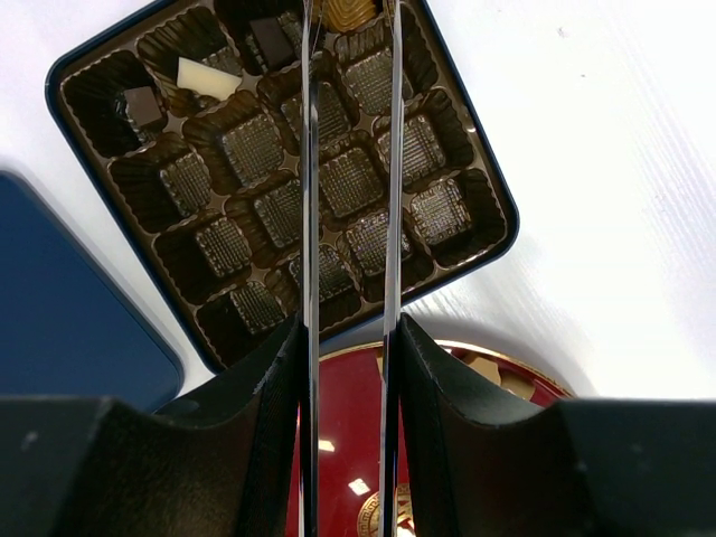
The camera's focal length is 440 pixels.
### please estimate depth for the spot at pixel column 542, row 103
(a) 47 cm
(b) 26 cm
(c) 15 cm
b

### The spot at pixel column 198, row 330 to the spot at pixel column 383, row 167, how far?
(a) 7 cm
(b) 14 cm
b

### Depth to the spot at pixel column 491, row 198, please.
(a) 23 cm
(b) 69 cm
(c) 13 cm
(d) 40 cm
a

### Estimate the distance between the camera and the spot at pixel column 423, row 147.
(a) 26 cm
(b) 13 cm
a

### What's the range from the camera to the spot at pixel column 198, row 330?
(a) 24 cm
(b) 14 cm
a

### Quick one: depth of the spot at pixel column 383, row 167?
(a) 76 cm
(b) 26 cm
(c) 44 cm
b

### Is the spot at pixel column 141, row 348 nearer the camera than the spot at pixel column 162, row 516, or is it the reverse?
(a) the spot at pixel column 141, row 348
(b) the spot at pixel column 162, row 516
b

